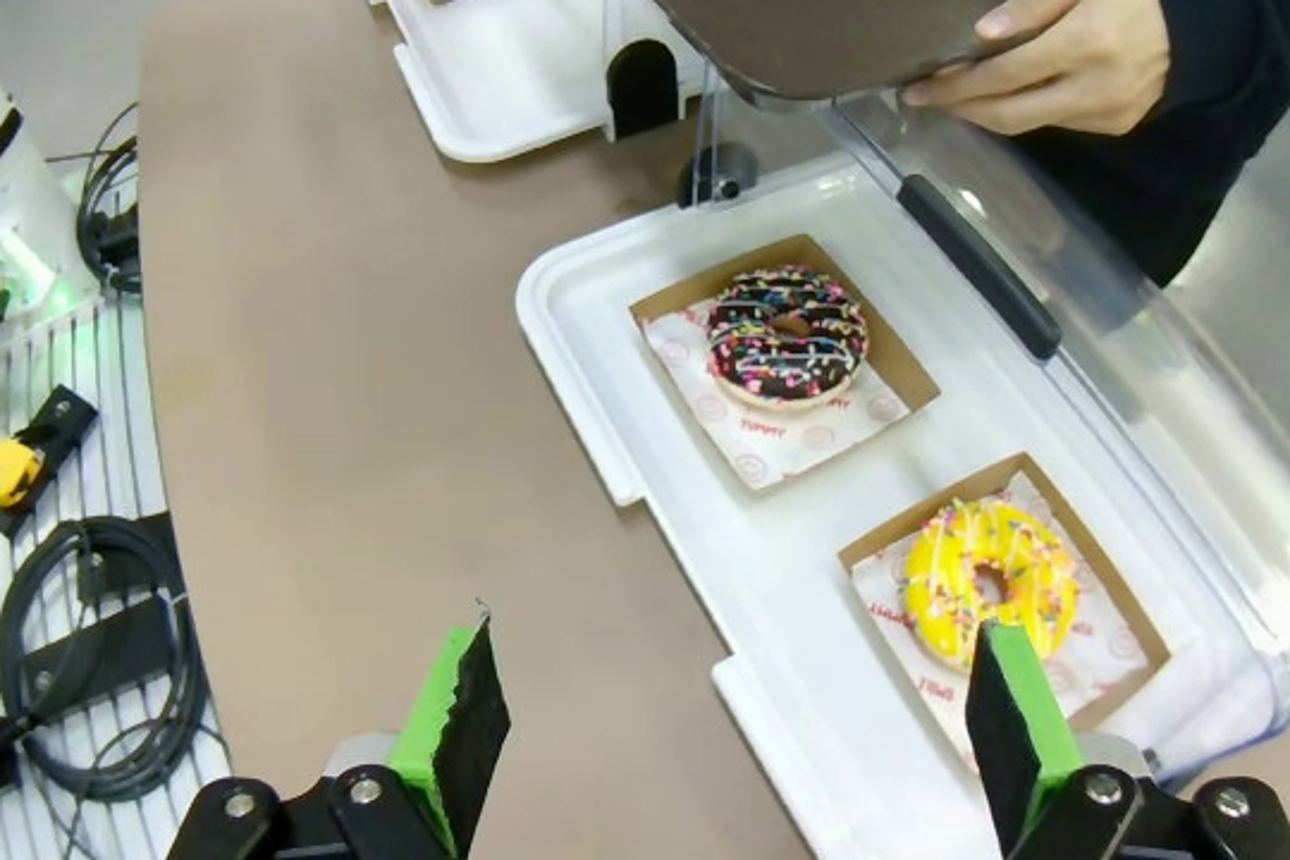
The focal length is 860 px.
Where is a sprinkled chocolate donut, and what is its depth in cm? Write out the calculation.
Location: (789, 340)
Endpoints: (708, 338), (865, 338)
Apparent span = 865 - 708 = 157 px
Real span ~ 9.1 cm
Depth = focal length * real span / apparent span = 860 * 9.1 / 157 = 49.8 cm
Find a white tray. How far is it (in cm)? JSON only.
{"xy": [889, 811], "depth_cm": 38.4}
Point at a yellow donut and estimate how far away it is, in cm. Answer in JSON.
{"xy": [985, 541], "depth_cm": 42.7}
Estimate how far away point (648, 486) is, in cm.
47.0
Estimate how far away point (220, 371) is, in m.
0.51
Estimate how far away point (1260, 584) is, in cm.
26.1
